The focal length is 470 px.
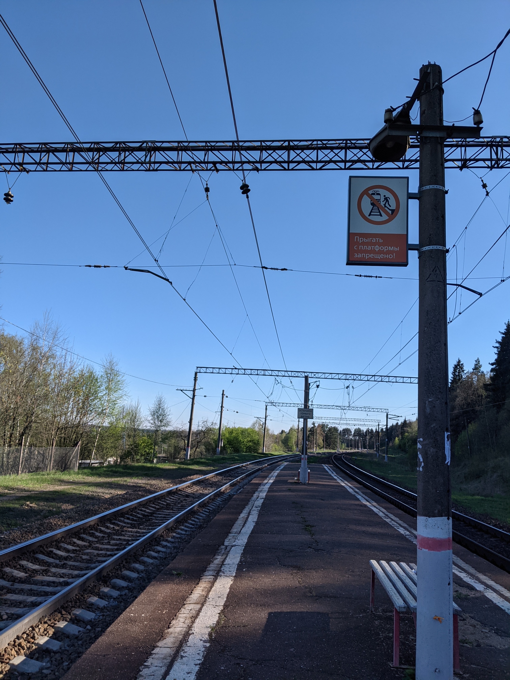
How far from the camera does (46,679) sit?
3781 millimetres

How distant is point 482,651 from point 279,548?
410 cm

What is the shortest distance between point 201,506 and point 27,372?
75.3 ft

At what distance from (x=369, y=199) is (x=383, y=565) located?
423 centimetres

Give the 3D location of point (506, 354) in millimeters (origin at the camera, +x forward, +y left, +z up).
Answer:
(56156, -30307, -1768)

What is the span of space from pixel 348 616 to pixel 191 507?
8.86m

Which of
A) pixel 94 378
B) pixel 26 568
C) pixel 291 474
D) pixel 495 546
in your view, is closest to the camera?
pixel 26 568

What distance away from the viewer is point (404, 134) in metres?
4.34

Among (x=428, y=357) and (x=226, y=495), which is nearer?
(x=428, y=357)

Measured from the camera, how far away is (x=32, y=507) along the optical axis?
11898 mm

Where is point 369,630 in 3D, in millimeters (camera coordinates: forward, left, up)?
(4625, -1134, -2882)

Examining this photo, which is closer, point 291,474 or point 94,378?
point 291,474

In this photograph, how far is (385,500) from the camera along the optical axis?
17297 millimetres

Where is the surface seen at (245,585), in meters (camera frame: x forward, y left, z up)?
(5.93, 0.12, -3.12)

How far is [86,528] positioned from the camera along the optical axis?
9422mm

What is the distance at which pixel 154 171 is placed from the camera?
1447cm

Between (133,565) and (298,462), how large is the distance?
139 ft

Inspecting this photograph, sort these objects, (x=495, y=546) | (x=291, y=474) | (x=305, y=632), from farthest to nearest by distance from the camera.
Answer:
(x=291, y=474) → (x=495, y=546) → (x=305, y=632)

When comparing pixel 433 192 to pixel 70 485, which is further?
pixel 70 485

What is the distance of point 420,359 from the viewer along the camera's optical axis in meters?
3.90

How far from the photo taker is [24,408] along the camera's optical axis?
107 feet

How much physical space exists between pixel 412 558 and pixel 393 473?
3648 cm

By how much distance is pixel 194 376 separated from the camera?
149 feet
